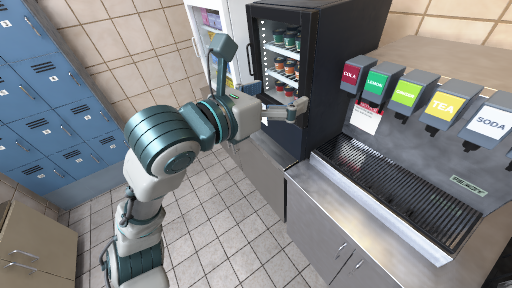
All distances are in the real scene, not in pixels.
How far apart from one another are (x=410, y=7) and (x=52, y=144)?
2.650m

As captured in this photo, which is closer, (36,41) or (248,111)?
(248,111)

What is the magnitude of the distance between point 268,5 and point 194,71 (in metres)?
1.858

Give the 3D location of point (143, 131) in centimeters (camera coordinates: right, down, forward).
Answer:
(-11.7, -1.3, 19.7)

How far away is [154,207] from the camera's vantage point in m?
0.295

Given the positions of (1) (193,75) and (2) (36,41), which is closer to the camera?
(2) (36,41)

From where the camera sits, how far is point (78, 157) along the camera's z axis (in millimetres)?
1813

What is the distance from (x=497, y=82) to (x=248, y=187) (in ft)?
5.826

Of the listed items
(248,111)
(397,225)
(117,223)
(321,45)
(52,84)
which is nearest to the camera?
(248,111)

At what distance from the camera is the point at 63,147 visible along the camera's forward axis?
1.704 m

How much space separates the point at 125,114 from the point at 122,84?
34.3 cm

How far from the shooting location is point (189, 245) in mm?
1642

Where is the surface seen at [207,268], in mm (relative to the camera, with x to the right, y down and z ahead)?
(-383, 984, 1501)

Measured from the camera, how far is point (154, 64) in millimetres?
2049

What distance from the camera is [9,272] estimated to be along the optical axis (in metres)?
1.072

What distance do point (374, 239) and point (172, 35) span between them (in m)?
2.379

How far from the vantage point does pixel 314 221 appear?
97.7 centimetres

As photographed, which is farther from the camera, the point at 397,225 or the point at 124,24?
the point at 124,24

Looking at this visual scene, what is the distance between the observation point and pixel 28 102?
1.431 metres

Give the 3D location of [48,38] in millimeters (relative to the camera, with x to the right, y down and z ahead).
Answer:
(-1440, -732, 1318)

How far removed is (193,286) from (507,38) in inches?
83.23

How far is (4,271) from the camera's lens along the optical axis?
1.052 metres

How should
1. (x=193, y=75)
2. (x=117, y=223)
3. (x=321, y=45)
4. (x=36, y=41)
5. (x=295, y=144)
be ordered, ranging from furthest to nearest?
(x=193, y=75) → (x=36, y=41) → (x=295, y=144) → (x=321, y=45) → (x=117, y=223)
